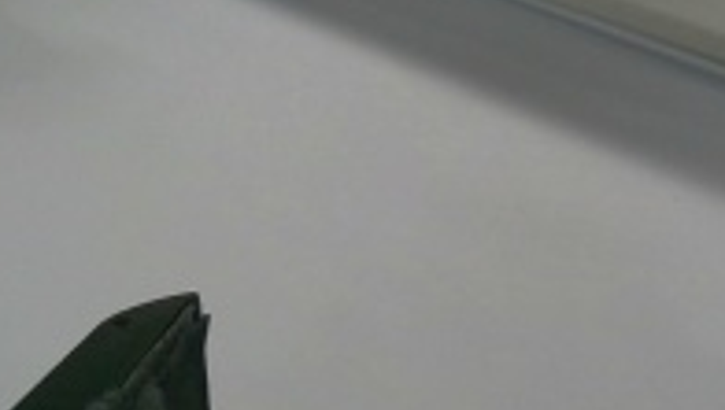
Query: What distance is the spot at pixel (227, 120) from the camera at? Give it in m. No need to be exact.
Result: It's 0.27 metres away.
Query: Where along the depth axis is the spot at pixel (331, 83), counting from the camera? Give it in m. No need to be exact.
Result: 0.27 metres from the camera.
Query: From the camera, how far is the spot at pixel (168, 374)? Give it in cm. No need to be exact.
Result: Approximately 8 centimetres.
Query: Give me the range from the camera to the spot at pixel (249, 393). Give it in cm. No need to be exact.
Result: Close to 20 centimetres.
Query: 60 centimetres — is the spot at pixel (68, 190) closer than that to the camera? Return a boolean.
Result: True
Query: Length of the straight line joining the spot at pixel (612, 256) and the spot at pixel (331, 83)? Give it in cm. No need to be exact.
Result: roughly 11 centimetres
